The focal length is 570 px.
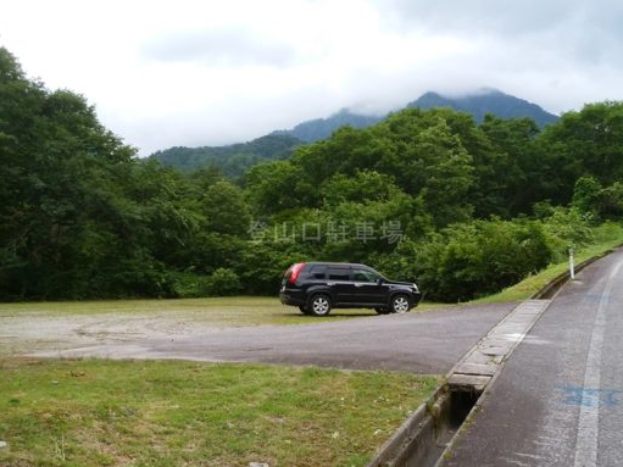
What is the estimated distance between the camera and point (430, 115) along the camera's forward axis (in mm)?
56443

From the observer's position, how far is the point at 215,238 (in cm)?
4131

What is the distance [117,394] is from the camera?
6.41 metres

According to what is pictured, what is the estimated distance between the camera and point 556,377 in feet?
23.5

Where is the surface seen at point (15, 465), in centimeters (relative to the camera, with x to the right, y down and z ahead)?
(-219, 171, 429)

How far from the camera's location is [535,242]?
2500 centimetres

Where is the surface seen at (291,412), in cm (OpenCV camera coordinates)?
(-20, 184, 589)

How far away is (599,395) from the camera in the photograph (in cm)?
634

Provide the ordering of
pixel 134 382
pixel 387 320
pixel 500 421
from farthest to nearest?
pixel 387 320, pixel 134 382, pixel 500 421

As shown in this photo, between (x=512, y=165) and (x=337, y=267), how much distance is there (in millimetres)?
47233

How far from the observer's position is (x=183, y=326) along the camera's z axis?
597 inches

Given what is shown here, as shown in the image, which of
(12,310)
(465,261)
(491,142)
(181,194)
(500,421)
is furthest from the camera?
(491,142)

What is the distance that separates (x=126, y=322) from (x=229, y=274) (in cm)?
2115

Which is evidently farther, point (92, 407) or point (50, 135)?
point (50, 135)

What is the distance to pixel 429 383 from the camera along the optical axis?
7002 millimetres

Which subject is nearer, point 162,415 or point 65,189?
point 162,415

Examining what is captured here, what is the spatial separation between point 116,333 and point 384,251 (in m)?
24.5

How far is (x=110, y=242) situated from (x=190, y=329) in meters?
22.3

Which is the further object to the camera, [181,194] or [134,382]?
[181,194]

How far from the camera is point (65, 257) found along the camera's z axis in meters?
33.3

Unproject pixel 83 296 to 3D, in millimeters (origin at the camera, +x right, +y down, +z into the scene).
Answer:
(-12637, 3515, 32119)

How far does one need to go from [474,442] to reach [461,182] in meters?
40.7

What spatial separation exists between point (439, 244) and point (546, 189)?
35819 mm
